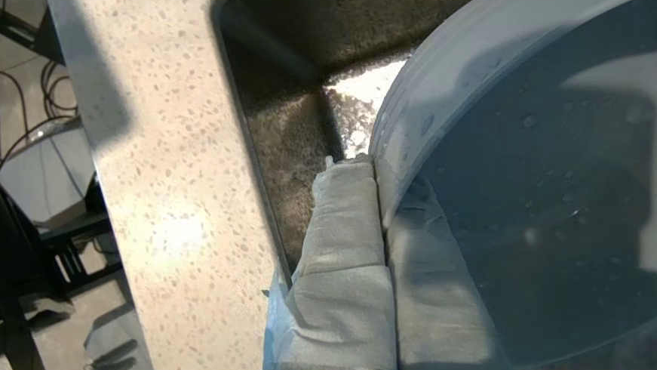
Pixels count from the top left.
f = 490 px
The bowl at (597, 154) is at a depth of 0.164 metres.
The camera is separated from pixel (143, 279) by 0.303 metres.
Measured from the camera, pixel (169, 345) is 0.302 metres away.
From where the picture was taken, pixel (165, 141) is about 0.294 metres away.
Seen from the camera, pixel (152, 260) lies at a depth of 0.301 metres.
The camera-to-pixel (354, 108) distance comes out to 0.482 metres.
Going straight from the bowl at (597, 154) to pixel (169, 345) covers 0.261 metres.
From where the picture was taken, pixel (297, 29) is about 0.365 metres away.
